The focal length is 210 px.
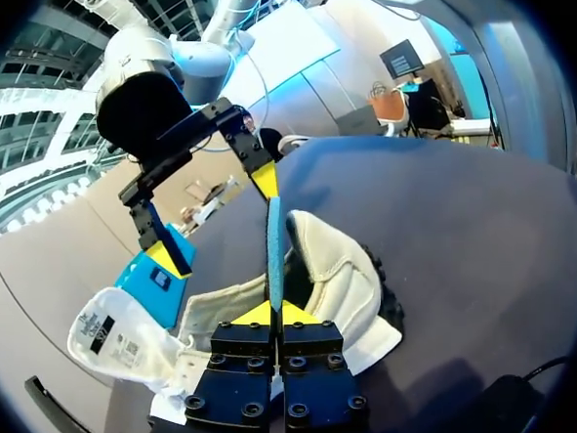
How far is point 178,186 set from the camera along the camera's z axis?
2.213 meters

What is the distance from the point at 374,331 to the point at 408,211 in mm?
167

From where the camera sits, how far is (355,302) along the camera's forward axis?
0.115 meters

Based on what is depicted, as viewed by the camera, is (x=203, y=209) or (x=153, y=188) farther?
(x=203, y=209)

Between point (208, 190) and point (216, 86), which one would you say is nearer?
point (216, 86)

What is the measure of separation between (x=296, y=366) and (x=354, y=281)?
69 millimetres

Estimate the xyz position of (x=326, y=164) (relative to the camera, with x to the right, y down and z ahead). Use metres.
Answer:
(0.103, -0.139, 0.538)

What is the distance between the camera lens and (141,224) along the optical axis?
0.142m

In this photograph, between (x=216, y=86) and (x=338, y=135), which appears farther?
(x=338, y=135)

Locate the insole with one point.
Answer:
(274, 248)

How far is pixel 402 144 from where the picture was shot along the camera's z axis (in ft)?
1.207

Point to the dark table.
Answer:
[474,237]

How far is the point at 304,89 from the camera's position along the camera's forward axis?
5.943 feet

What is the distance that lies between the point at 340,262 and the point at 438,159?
0.931ft

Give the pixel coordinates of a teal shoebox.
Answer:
(147, 276)

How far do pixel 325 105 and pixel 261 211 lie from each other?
5.940 feet

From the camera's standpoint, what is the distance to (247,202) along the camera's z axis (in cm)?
71.4

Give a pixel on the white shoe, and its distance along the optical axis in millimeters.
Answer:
(343, 276), 112 millimeters

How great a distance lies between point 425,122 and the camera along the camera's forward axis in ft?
5.830

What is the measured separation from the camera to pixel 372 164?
38.4 cm

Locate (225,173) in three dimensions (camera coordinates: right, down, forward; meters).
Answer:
(-0.727, -0.499, 2.271)
